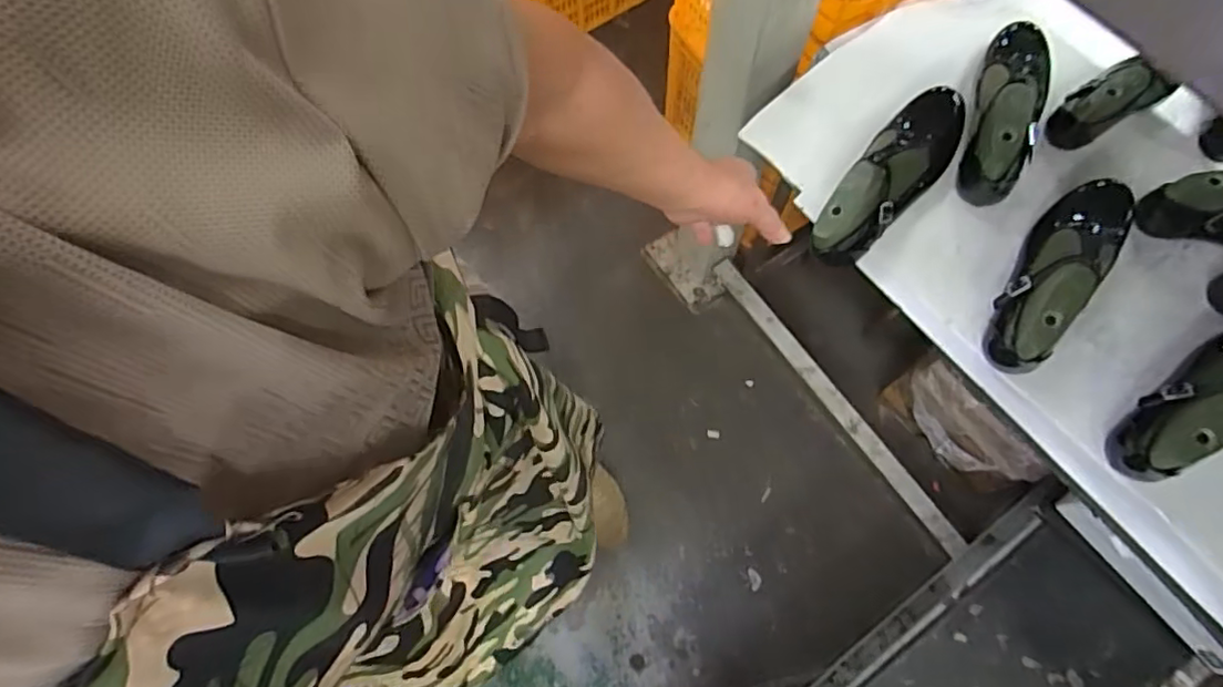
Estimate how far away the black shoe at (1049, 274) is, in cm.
69.9
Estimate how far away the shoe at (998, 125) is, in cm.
76.2
